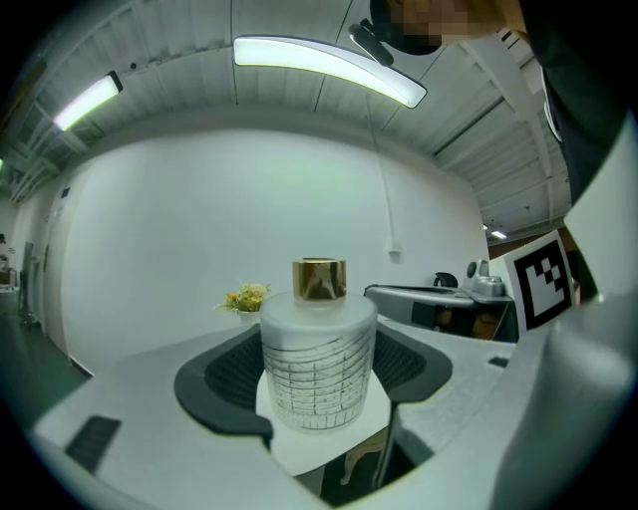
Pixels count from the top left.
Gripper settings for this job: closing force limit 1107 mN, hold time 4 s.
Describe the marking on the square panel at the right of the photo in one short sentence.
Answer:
It has a black and white blocky square marker, like a fiducial tag.
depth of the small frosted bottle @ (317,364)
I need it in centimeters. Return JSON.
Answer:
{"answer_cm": 6}
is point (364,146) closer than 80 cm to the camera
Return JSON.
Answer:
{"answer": false}
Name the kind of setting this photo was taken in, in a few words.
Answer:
An indoor room or workspace
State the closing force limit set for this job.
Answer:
1107 mN
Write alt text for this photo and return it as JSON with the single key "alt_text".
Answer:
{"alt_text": "Fisheye view of a frosted container with a shiny gold cap between dark gripper jaws, with yellow flowers and a white wall behind it."}
